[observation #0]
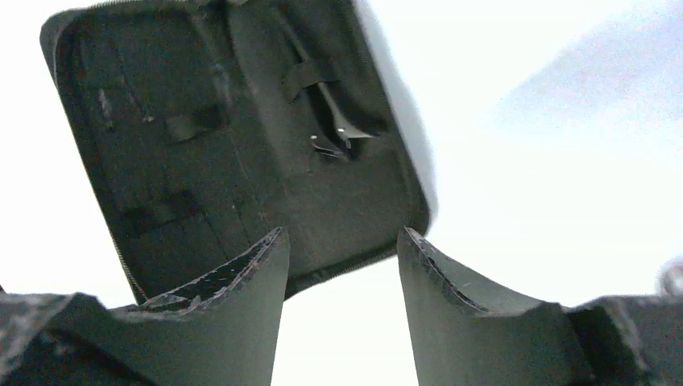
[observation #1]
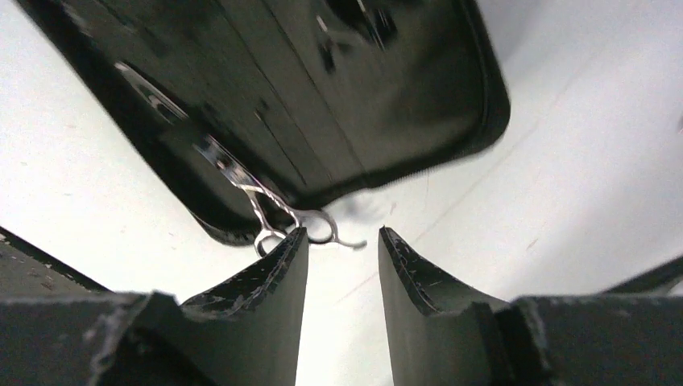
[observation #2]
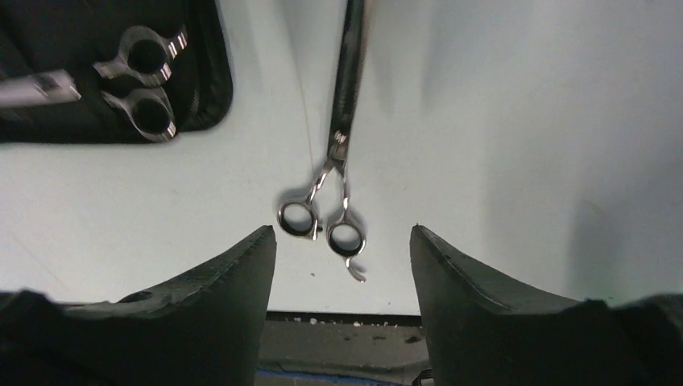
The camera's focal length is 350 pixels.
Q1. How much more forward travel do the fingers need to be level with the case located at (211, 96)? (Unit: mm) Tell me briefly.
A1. The axial distance from the jaws to the case located at (211, 96) is 71 mm.

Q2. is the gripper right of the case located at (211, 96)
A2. Yes.

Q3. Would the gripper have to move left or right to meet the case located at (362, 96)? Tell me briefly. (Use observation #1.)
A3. Horizontally, the case located at (362, 96) is offset from the gripper to the right.

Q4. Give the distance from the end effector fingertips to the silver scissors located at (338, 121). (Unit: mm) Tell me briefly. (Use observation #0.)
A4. The separation between the fingertips and the silver scissors located at (338, 121) measures 99 mm.

